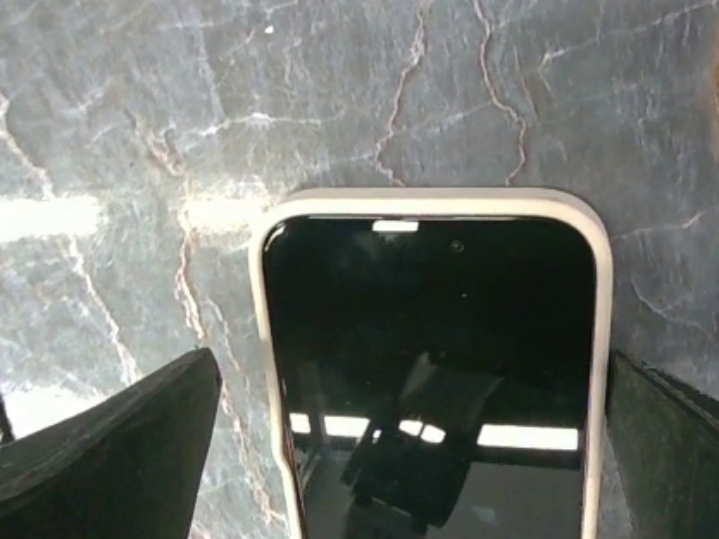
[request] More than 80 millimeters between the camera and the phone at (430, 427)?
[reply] yes
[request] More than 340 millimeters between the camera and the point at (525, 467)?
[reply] no
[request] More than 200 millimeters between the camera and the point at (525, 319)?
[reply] no
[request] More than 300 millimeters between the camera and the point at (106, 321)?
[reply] no
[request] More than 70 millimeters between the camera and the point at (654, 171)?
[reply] yes
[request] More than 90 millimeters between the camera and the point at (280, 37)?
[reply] yes
